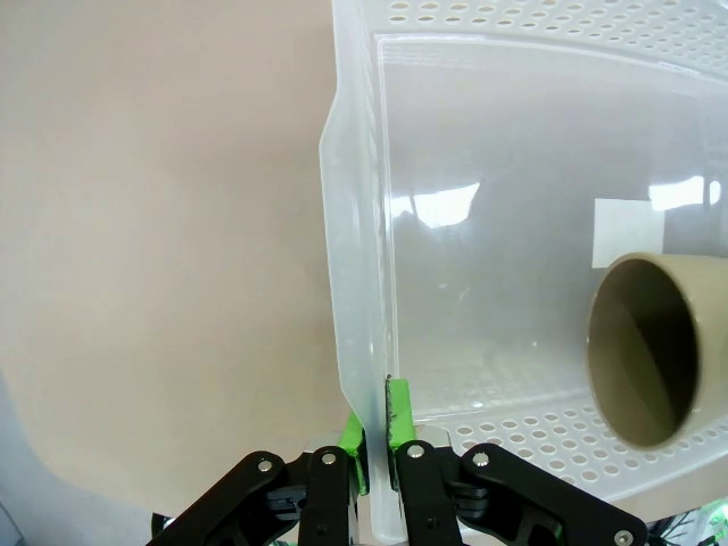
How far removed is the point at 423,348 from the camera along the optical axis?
0.748ft

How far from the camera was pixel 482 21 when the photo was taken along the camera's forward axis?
0.560 feet

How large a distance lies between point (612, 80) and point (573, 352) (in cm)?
15.9

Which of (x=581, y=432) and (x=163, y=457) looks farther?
(x=163, y=457)

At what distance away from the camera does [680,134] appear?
18.0 cm

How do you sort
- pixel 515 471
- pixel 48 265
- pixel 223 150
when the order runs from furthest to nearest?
pixel 48 265, pixel 223 150, pixel 515 471

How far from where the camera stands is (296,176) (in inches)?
8.68

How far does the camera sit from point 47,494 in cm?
36.3

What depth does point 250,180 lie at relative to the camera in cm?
22.4

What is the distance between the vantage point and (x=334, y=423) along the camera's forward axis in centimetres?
25.9

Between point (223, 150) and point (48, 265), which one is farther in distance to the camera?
point (48, 265)

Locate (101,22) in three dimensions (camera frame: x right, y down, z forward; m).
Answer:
(-0.184, -0.180, 0.206)

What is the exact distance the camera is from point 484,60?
187 mm

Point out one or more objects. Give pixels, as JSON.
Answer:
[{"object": "cup", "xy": [648, 347]}]

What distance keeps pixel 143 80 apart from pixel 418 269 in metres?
0.208

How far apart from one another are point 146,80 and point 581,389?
1.095 feet

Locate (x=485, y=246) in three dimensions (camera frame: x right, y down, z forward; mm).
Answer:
(65, -17, 212)

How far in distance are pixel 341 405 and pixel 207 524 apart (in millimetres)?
187
